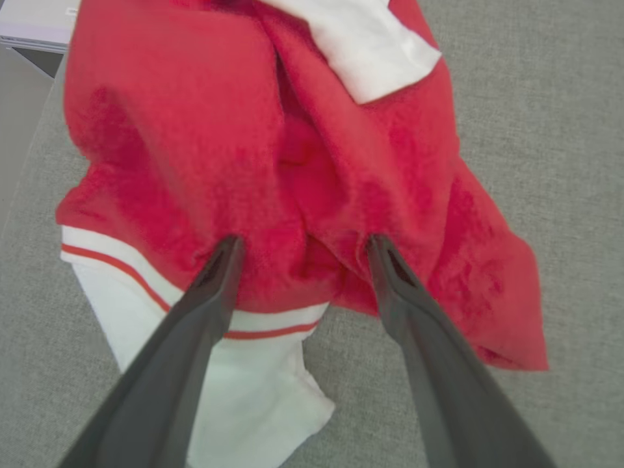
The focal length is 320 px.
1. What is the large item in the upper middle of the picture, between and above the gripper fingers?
Crumpled red and white cloth
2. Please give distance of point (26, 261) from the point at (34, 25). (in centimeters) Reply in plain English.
roughly 44.1 centimetres
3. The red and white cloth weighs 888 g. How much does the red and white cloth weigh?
The red and white cloth weighs 888 g.
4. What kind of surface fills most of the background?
It is a plain grey surface that looks covered in woven fabric.
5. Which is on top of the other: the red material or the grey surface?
The red material is on top of the grey surface.
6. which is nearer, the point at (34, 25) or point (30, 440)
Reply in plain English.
Point (30, 440) is closest.
